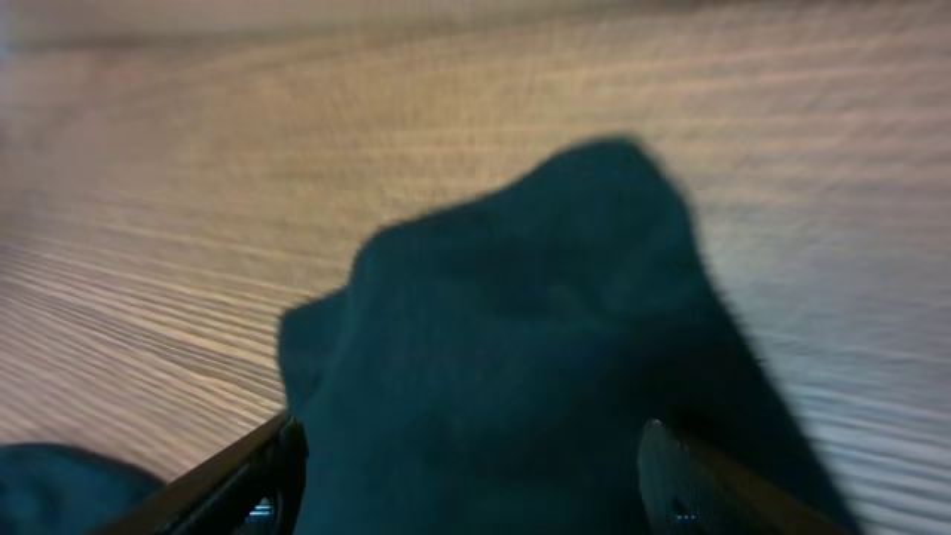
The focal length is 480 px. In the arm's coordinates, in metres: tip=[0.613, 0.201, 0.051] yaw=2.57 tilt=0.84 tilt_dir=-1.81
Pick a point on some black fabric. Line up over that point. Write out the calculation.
Black fabric: pixel (526, 329)
Going straight down, the gripper lands at: (533, 444)
Gap right in the image ≈ -0.001 m
Gap up in the image ≈ 0.035 m
Image right, in the arm's axes = (cos(yaw), sin(yaw)) = (cos(2.57), sin(2.57)) = (-0.841, 0.541)
Image up, in the arm's axes = (-sin(yaw), cos(yaw)) = (-0.541, -0.841)
Move = gap right * image right + gap up * image up = -0.001 * (-0.841, 0.541) + 0.035 * (-0.541, -0.841) = (-0.018, -0.030) m
New position = tip + move = (0.613, 0.201) + (-0.018, -0.030) = (0.595, 0.171) m
Distance to move = sqrt((-0.018)^2 + (-0.030)^2) = 0.035 m
Lined up before the move (within 0.02 m)? 0.035 >= 0.02, so no
